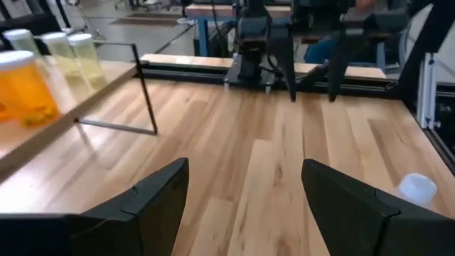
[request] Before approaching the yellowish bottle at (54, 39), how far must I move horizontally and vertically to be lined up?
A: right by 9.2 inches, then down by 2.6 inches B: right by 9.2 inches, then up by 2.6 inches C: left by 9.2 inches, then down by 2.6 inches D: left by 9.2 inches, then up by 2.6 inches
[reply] D
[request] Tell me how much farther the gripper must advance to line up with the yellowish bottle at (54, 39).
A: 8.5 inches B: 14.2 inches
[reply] A
